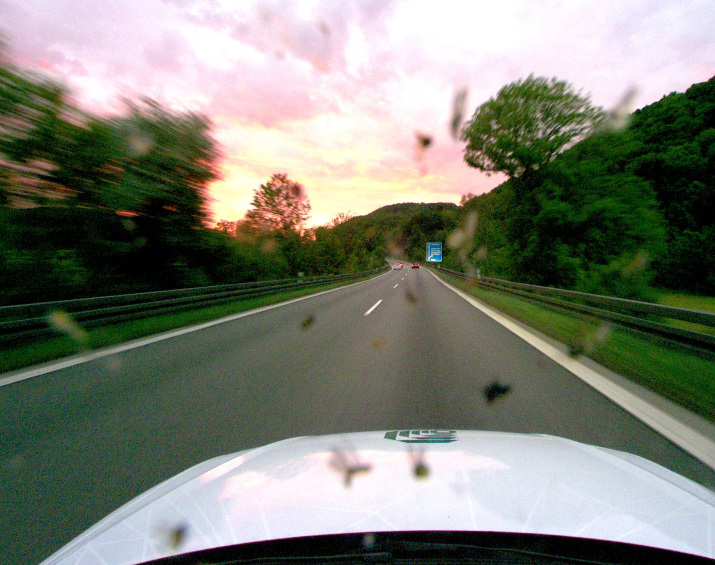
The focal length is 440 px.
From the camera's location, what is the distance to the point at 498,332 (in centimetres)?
949

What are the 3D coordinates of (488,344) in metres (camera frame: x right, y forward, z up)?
(2.54, 8.26, -1.17)

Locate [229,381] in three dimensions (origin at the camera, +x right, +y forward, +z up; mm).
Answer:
(-1638, 6134, -1283)

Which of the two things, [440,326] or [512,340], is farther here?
[440,326]

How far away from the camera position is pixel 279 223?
45.5m

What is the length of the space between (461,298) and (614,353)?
44.1 ft

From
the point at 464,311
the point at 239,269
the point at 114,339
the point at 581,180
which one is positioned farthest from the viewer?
the point at 581,180

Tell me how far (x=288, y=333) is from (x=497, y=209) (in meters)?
32.0

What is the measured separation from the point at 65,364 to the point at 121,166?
11.2 m

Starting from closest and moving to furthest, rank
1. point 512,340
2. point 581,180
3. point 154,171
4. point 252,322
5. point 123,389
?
point 123,389 < point 512,340 < point 252,322 < point 154,171 < point 581,180

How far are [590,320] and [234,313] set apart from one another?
1099 centimetres

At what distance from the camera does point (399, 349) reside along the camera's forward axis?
7.93 metres

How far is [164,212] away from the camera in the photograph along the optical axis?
20404 mm

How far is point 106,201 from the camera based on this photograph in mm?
14790

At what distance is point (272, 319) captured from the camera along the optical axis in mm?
13328

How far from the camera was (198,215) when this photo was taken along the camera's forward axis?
20.2 metres

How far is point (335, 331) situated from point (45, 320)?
17.3 ft

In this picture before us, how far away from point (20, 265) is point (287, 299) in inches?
429

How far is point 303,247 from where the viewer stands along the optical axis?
47.1 meters

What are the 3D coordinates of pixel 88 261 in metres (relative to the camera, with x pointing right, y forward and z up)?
(-8.67, 15.72, 0.69)

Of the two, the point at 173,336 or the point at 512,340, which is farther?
the point at 173,336

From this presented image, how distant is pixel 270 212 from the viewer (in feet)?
150

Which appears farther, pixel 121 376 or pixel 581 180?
pixel 581 180
